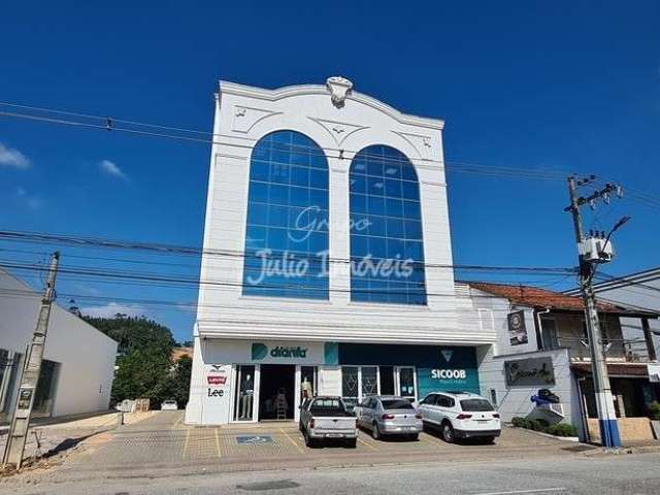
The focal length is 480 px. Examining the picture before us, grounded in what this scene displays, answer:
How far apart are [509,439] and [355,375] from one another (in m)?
8.34

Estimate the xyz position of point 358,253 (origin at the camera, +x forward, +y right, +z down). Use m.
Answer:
(28.36, 1.69, 0.34)

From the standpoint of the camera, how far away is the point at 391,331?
25.7m

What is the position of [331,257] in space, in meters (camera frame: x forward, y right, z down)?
(27.55, 0.09, 0.57)

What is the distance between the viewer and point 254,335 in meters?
23.2

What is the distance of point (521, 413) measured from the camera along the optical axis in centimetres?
2381

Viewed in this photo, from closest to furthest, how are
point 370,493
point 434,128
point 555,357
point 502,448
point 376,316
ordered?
point 370,493 → point 502,448 → point 555,357 → point 376,316 → point 434,128

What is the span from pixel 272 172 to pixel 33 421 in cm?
1890

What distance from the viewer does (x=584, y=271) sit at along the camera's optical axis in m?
20.3

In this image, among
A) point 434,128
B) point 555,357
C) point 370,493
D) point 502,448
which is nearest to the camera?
point 370,493

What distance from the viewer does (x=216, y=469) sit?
13516 mm

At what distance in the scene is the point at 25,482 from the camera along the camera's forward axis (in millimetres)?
11789

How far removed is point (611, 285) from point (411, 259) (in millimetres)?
17911

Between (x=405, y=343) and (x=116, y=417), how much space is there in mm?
19679

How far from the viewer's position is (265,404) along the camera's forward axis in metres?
24.3

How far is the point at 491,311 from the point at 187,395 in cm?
4454

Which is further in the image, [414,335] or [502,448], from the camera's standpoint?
[414,335]

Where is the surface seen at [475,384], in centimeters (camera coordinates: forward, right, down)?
(2719, 834, 781)

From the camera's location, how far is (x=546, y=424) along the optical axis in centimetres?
2189

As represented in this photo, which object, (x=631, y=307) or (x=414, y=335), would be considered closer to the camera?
(x=414, y=335)

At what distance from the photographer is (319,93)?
1220 inches

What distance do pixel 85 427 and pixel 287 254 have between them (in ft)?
43.7

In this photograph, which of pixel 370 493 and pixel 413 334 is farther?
pixel 413 334
